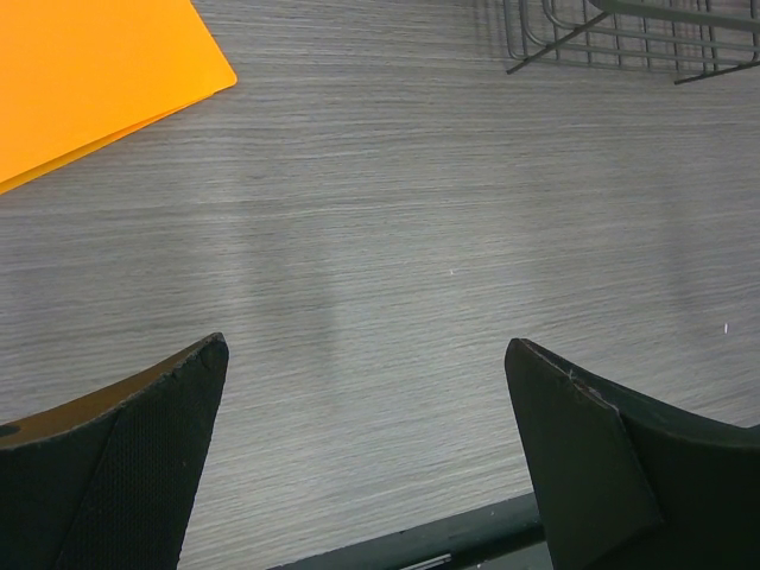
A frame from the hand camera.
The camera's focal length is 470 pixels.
### the orange board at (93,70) less than 100 mm from the end effector fingertips
Write 1 for yes and 0 for no.
0

